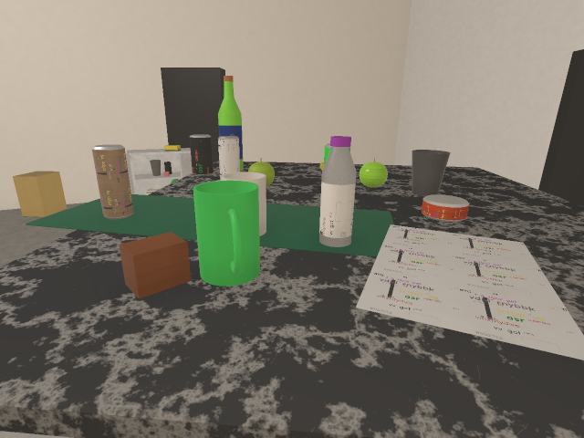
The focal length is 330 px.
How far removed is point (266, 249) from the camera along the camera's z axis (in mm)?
502

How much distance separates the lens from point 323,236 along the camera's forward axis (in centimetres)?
51.8

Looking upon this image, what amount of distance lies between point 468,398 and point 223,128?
0.999 meters

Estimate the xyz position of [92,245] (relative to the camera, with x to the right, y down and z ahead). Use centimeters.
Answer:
(-30.5, 4.1, 50.7)

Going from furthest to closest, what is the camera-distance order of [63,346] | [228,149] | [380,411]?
[228,149], [63,346], [380,411]

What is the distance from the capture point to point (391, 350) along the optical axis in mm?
294

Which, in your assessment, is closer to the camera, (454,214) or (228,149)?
(454,214)

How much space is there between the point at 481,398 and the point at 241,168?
0.991 m

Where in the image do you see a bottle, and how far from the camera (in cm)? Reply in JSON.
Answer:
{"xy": [338, 194], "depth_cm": 48.6}

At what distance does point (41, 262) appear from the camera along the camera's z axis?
1.480 feet

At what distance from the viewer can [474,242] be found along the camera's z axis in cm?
53.8

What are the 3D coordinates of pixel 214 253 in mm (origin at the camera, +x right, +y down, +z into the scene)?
(-89, 40, 385)

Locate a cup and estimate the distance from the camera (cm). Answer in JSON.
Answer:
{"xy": [428, 171], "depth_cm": 80.5}

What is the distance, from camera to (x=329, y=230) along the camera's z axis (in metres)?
0.506

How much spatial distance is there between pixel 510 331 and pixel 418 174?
0.559 meters

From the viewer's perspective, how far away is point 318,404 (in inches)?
9.41

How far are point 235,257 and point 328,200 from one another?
7.72 inches

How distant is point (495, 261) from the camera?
18.50 inches

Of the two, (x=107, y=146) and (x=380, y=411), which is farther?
(x=107, y=146)

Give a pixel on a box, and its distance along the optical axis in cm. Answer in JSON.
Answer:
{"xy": [155, 264], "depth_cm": 37.0}

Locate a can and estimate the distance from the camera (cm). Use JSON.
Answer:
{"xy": [228, 154], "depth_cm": 84.1}
